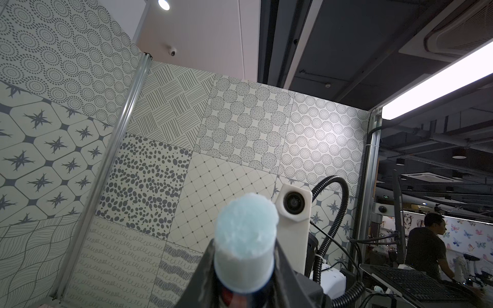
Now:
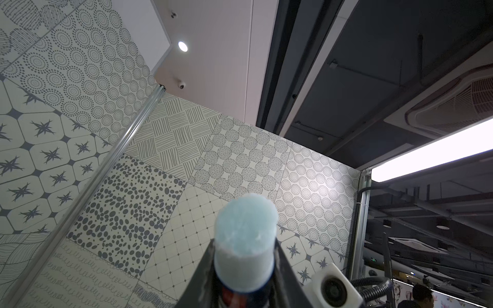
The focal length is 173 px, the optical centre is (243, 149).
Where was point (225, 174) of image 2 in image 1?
[228, 137]
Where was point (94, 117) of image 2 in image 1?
[86, 100]
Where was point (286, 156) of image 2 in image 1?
[290, 108]
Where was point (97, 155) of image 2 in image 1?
[101, 138]
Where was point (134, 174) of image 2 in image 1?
[141, 150]
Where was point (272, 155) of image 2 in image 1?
[274, 110]
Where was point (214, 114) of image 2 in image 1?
[207, 76]
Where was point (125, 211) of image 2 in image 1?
[141, 186]
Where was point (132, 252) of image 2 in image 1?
[155, 220]
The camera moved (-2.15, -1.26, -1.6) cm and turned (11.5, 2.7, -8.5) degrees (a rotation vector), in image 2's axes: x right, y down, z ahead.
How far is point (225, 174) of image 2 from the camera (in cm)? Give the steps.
In image 1: (228, 137)
Lens distortion: small
With the camera's turn undone = (228, 137) rotated by (-11.5, -2.7, 8.5) degrees = (219, 169)
Parallax in x = 219 − 225 = -6 px, too small to triangulate
Depth ≈ 72.9 cm
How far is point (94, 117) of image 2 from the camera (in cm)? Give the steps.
In image 1: (86, 100)
Lens distortion: small
With the camera's turn undone = (86, 100) rotated by (-11.5, -2.7, 8.5) degrees = (85, 112)
Parallax in x = 85 − 94 = -9 px, too small to triangulate
Depth ≈ 62.2 cm
